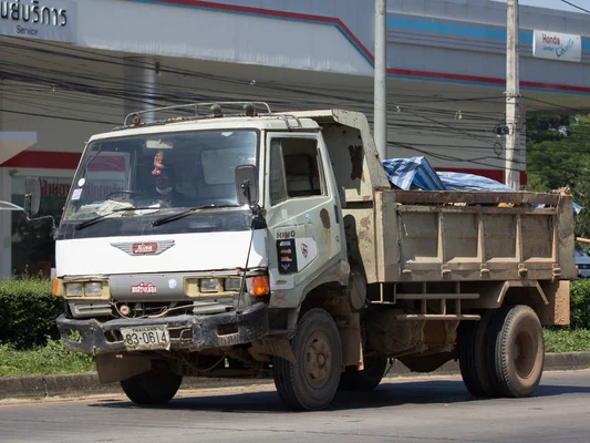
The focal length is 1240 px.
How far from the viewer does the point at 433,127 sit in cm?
4092

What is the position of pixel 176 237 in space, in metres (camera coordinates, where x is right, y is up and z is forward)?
(-0.95, -0.13, 9.96)

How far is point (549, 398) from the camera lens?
1253 centimetres

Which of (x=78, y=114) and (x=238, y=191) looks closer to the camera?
(x=238, y=191)

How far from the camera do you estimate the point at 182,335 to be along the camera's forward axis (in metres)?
9.90

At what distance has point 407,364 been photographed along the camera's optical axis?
13.2m

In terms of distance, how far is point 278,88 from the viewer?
1378 inches

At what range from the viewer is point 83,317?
10.5m

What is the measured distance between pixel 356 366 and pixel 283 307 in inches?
56.7

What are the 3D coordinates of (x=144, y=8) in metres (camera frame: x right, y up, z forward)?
(-3.59, 5.08, 29.64)

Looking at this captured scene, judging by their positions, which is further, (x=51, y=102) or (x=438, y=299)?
(x=51, y=102)

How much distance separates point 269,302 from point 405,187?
2591 millimetres

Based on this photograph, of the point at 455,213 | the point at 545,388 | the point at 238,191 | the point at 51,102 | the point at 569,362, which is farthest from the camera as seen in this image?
the point at 51,102

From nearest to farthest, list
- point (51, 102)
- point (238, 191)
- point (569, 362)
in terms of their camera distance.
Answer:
point (238, 191)
point (569, 362)
point (51, 102)

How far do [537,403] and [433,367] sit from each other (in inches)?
66.6

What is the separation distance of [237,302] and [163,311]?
66cm

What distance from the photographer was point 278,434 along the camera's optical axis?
28.8 feet

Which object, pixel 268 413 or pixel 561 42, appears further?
pixel 561 42

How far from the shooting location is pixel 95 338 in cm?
1023

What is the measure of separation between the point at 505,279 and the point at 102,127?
2375cm

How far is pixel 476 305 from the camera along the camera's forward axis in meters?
12.4

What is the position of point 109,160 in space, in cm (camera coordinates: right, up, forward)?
(-163, 54, 1088)

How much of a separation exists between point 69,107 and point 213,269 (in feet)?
82.1
